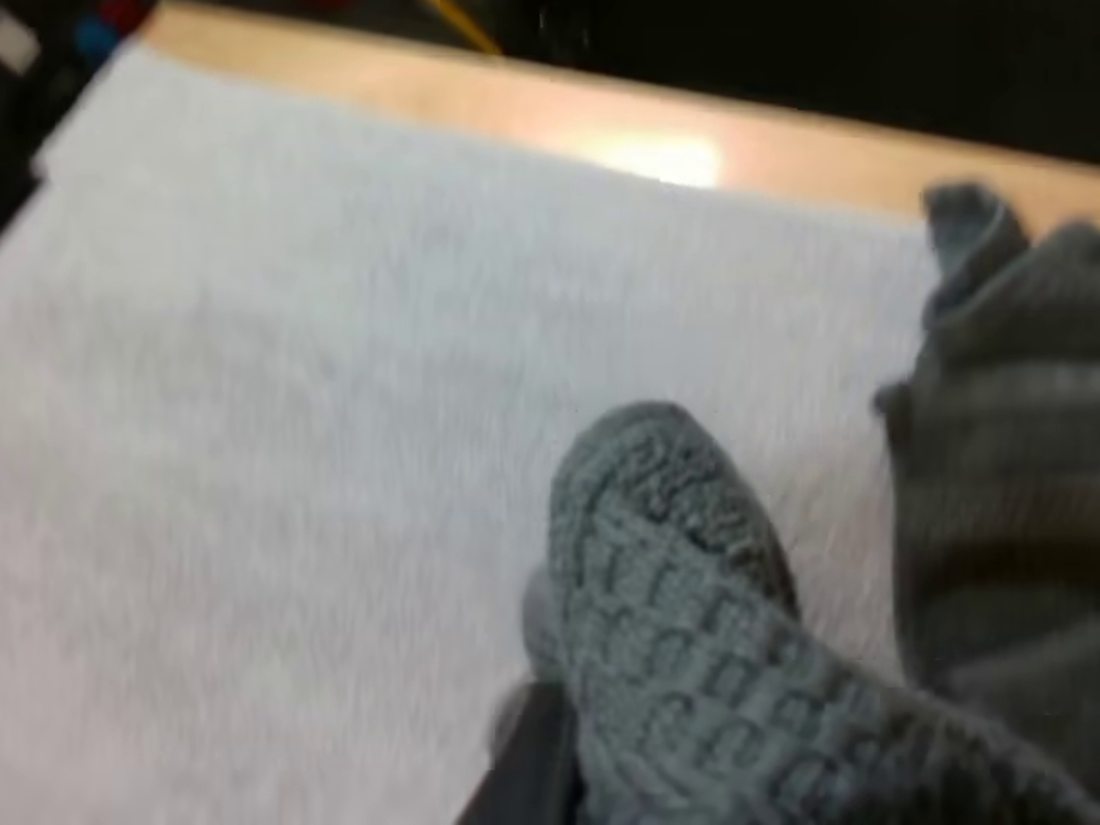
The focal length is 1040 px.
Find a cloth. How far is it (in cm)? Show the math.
Location: (990, 425)
Edges: (990, 193), (990, 714)
Apparent span = 714 - 193 = 521 px
Physical span ~ 21.7 cm
Depth = focal length * physical span / apparent span = 1040 * 21.7 / 521 = 43.3 cm
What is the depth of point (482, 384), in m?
0.529
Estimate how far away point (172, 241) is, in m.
0.618
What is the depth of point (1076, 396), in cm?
40.5
